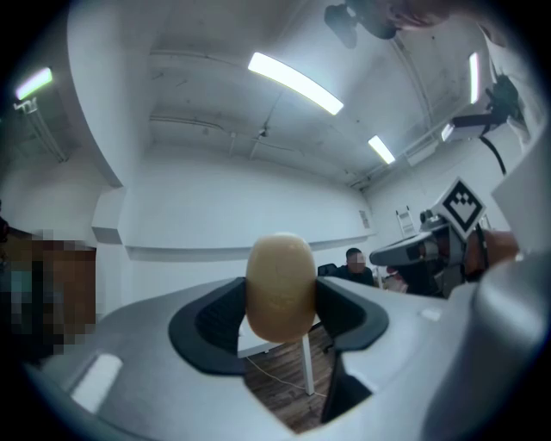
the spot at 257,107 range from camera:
1.57 m
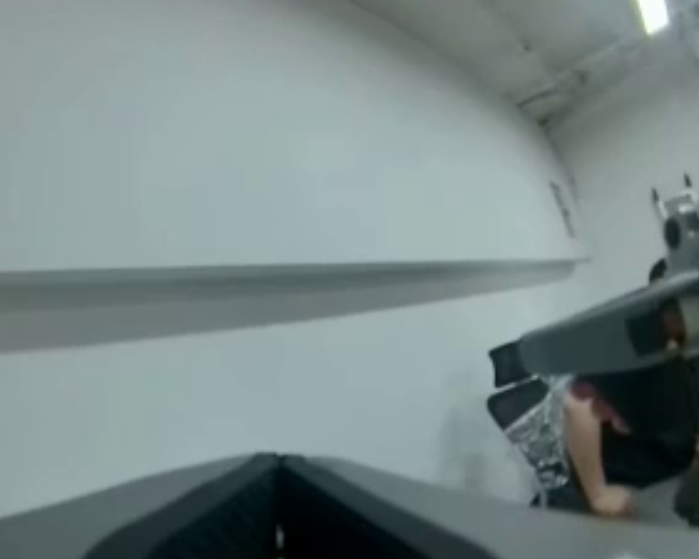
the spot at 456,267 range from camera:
1.80 m
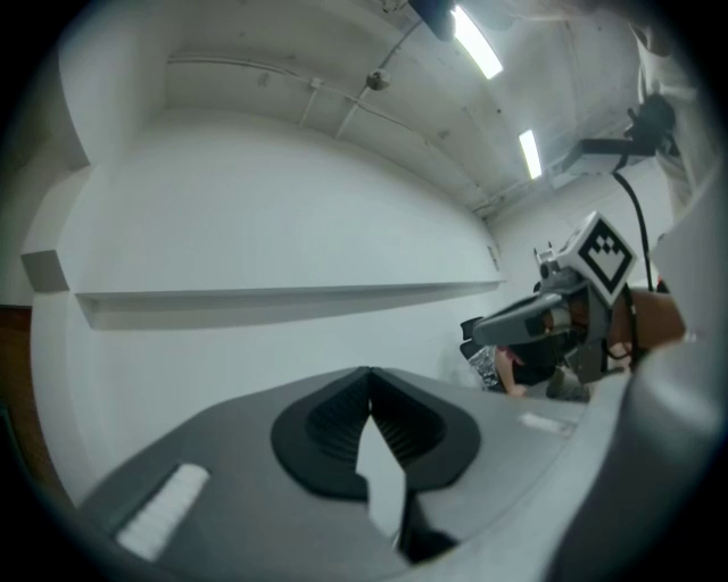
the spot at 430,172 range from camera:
2.08 m
